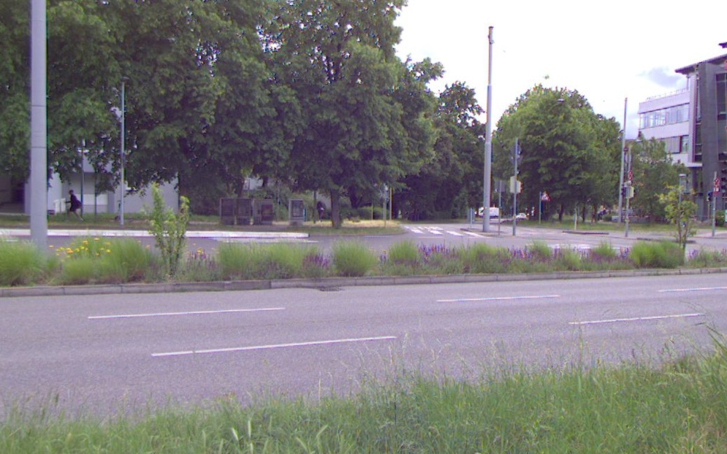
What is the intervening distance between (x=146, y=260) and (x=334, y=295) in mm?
4172

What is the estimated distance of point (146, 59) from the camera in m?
33.0

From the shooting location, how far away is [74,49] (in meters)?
28.7

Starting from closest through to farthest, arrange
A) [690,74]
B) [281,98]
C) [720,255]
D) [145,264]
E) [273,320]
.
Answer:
[273,320], [145,264], [720,255], [281,98], [690,74]

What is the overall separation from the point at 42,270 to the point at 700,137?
67637 millimetres

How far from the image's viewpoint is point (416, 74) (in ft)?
116

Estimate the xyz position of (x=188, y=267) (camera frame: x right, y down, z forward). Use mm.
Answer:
(-3497, 781, 14247)

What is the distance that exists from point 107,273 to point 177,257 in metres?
2.44

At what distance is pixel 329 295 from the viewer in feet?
41.2

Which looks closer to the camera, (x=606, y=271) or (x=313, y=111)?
(x=606, y=271)

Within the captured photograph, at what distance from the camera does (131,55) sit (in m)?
32.7

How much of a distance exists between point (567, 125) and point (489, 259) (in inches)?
1853

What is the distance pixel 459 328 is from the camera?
9278 mm

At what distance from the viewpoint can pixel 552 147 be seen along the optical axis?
206 ft

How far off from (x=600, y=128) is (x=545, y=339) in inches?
2428

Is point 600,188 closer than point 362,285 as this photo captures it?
No

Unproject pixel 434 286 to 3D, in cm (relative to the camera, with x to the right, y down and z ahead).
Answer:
(141, 114, 1451)

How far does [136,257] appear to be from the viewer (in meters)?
14.1

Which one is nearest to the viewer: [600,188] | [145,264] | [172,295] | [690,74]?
[172,295]

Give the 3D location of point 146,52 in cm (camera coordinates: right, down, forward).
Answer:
(-945, -732, 3084)

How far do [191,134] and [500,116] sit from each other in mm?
42635

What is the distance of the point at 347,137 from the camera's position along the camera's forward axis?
33239 millimetres

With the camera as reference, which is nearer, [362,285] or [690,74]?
[362,285]
